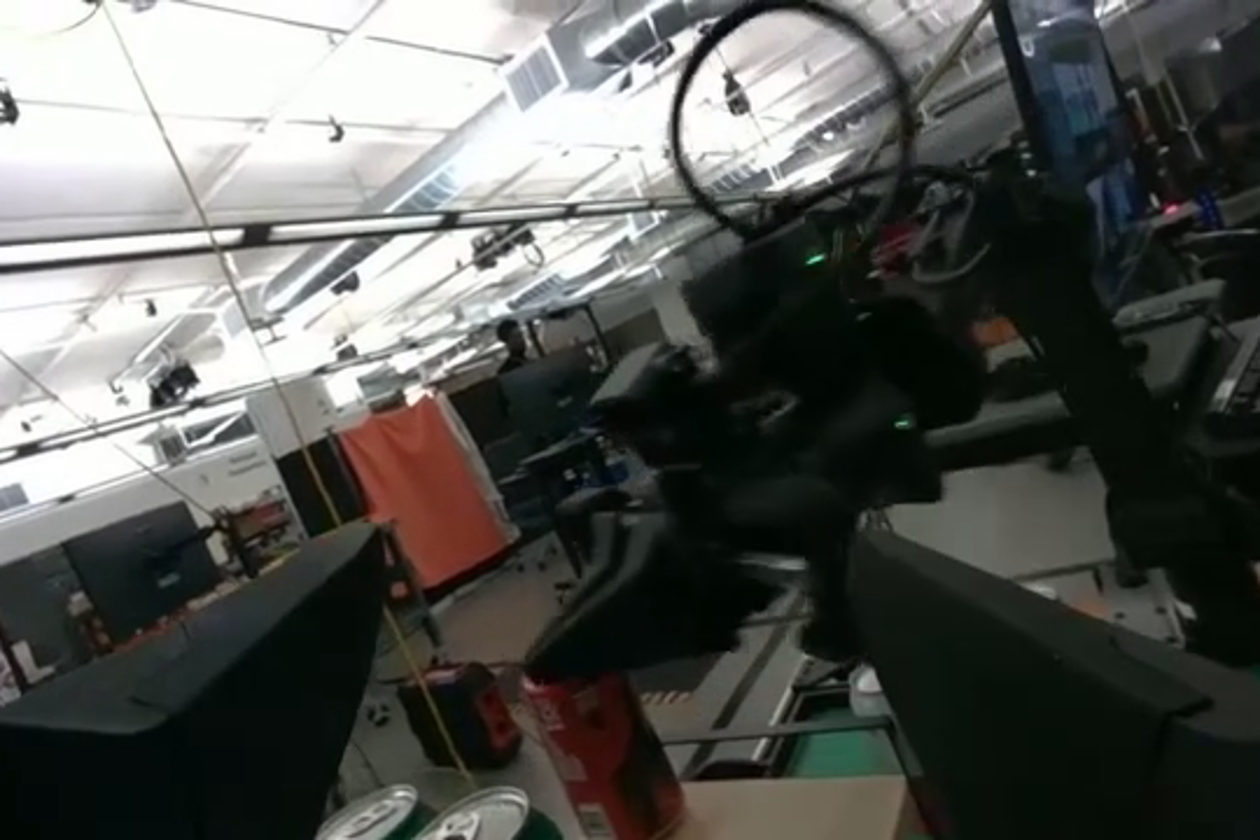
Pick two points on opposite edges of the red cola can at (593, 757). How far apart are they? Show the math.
Actual size ≈ 6.2 cm
Opposite edges: (557, 774), (655, 730)
Apparent size = √((655 − 557)² + (774 − 730)²) = 107 px
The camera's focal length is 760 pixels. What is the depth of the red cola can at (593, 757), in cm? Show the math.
Depth = focal length × actual size / apparent size = 760 × 6.2 / 107 = 44.0 cm
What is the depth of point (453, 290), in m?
5.049
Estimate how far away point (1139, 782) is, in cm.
6.1
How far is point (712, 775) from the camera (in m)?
0.703
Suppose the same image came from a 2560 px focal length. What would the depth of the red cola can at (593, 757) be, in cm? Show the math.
Depth = focal length × actual size / apparent size = 2560 × 6.2 / 107 = 148.3 cm
